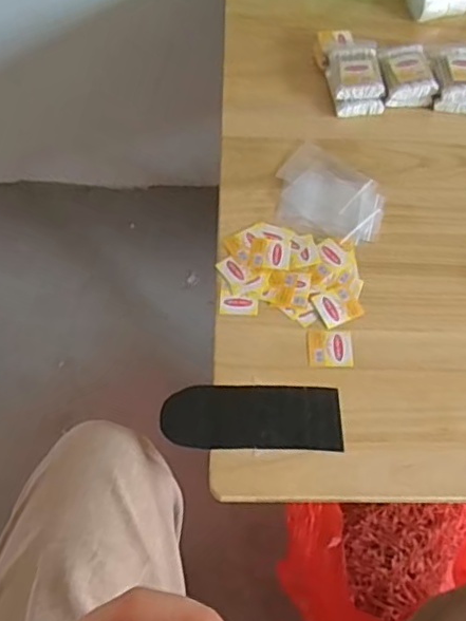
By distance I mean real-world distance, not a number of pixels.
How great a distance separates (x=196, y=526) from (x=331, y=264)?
1.751 ft

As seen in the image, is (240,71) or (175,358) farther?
(175,358)

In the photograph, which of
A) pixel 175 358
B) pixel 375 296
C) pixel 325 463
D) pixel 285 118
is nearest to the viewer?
pixel 325 463

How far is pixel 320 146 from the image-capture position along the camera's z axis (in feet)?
2.403

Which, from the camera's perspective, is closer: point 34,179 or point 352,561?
point 352,561

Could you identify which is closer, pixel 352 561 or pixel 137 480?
pixel 137 480

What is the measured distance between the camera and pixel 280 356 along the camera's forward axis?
0.602m

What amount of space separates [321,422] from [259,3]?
1.991 feet

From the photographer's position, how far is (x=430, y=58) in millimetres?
755

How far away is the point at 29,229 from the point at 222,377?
0.845 metres

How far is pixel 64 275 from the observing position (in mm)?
1251

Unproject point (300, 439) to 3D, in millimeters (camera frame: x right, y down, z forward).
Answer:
(63, 120, 560)

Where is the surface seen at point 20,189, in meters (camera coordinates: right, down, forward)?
(-0.451, -0.256, 1.322)

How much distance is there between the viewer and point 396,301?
63.3 centimetres

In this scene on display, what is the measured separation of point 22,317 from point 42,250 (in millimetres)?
157

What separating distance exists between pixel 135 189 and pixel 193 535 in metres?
0.733

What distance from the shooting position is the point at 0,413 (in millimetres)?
1116

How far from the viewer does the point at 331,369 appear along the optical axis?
595 millimetres

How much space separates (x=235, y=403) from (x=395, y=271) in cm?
22.7

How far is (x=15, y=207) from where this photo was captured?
4.300 ft

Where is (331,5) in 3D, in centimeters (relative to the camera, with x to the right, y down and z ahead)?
(14.2, -43.9, 89.7)

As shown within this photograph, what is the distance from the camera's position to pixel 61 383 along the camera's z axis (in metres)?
1.143

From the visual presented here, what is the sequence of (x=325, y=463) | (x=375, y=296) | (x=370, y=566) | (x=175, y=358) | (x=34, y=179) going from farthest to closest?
(x=34, y=179) > (x=175, y=358) > (x=370, y=566) > (x=375, y=296) > (x=325, y=463)
